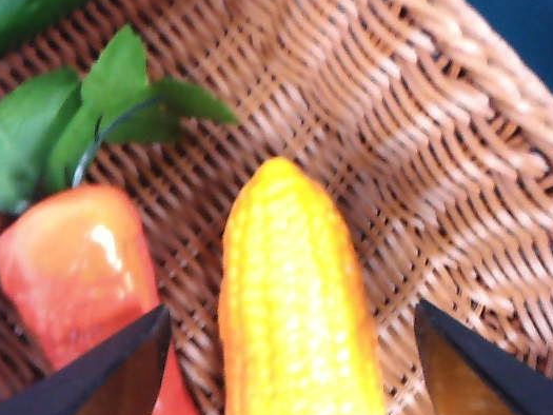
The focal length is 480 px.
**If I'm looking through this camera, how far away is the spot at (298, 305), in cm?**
12.8 cm.

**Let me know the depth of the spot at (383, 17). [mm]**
Approximately 133 mm.

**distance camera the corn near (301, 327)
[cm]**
The depth is 12.7 cm.

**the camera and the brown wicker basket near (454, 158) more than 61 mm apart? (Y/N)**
Y.

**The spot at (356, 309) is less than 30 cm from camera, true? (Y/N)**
Y.

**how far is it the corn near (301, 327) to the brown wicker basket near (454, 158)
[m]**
Straight line: 0.069 m.

